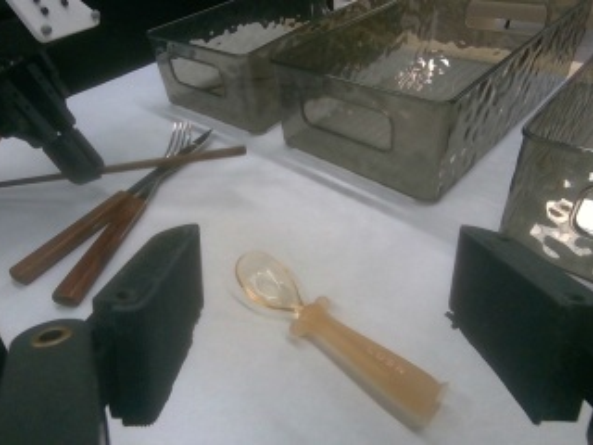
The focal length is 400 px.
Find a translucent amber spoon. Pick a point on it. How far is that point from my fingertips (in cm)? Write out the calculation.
Where the fingertips would meet: at (322, 246), depth ≈ 11.2 cm
Translucent amber spoon: at (404, 386), depth ≈ 17.7 cm
Ahead = object depth - fingertip depth = 17.7 - 11.2 = 6.5 cm
Right of the fingertips ≈ 4.2 cm
Down from the fingertips ≈ 6.6 cm
Straight-line distance = √(ahead² + right² + down²) = √(6.5² + 4.2² + 6.6²) = 10.2 cm
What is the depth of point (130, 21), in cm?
100.7
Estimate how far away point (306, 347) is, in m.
0.211
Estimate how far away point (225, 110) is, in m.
0.392
